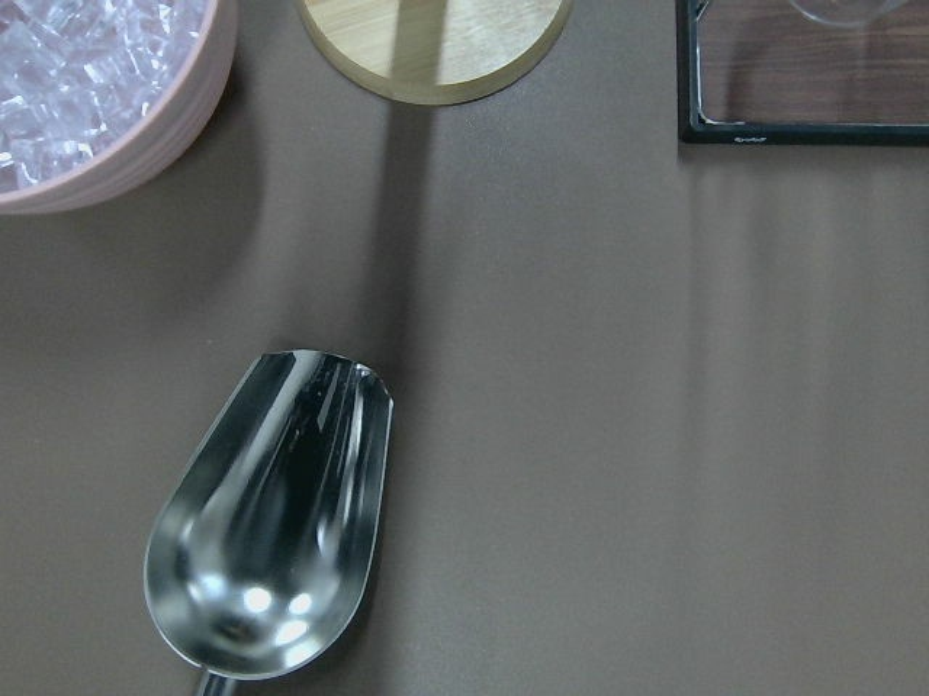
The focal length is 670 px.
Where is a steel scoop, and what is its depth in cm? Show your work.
Pixel: (259, 554)
Edge pixels: (170, 499), (372, 553)
Apparent size = √((372 - 170)² + (553 - 499)²) = 209 px
Real size ≈ 9.5 cm
Depth = focal length × real size / apparent size = 670 × 9.5 / 209 = 30.5 cm
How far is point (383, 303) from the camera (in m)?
0.345
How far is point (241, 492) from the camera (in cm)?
31.0
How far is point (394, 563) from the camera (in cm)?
33.6
